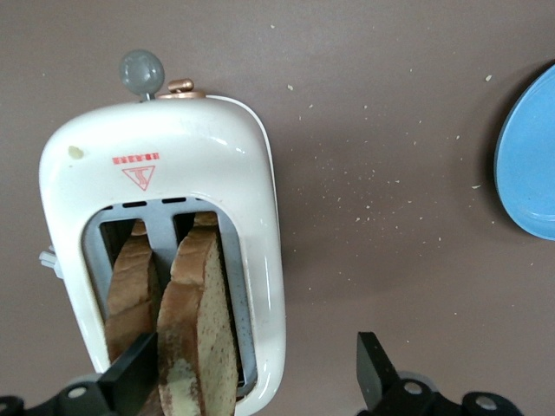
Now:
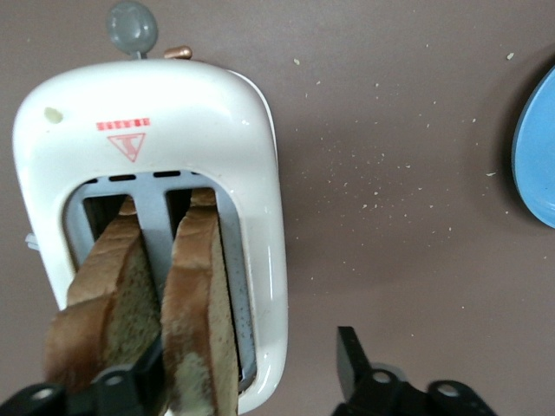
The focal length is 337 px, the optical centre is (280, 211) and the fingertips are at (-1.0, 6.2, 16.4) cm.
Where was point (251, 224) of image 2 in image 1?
[249, 243]
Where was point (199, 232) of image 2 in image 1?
[195, 251]
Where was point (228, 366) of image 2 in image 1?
[222, 373]
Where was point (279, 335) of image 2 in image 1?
[278, 343]
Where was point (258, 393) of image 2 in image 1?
[260, 397]
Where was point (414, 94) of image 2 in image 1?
[401, 114]
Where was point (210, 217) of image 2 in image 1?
[208, 237]
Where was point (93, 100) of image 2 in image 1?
[109, 138]
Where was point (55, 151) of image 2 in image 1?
[76, 183]
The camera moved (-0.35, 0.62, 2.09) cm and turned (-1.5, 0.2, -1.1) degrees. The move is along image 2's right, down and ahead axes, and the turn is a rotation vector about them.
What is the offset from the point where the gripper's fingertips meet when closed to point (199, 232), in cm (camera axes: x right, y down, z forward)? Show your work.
In image 1: (195, 251)
Lens distortion: small
With the camera's turn undone = (195, 251) rotated by (1.5, -0.2, 1.1) degrees = (193, 240)
Parallax in y = 240 − 232 = 8 px, too small to triangulate
Estimated depth ≈ 15.6 cm
Right of the camera = (x − centre x) × depth ÷ focal length = (199 − 280) × 15.6 ÷ 337 = -3.7 cm
Down from the camera = (y − centre y) × depth ÷ focal length = (232 − 211) × 15.6 ÷ 337 = 1.0 cm
From the fingertips = (right, down, depth) − fingertips = (-3.7, 1.0, 15.6) − (-1.0, 6.2, 16.4) = (-2.7, -5.2, -0.8) cm
Would the fingertips close on that exact spot? no
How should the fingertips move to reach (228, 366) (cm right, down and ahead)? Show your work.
In image 1: (222, 373)
Lens distortion: small
With the camera's turn undone = (222, 373) rotated by (1.5, -0.2, 1.1) degrees = (219, 361)
Parallax in x = 219 − 228 = -9 px, too small to triangulate
Estimated depth ≈ 15.4 cm
Right of the camera = (x − centre x) × depth ÷ focal length = (228 − 280) × 15.4 ÷ 337 = -2.4 cm
Down from the camera = (y − centre y) × depth ÷ focal length = (366 − 211) × 15.4 ÷ 337 = 7.1 cm
From the fingertips = (right, down, depth) − fingertips = (-2.4, 7.1, 15.4) − (-1.0, 6.2, 16.4) = (-1.4, 0.9, -1.0) cm
Would the fingertips close on that exact spot? yes
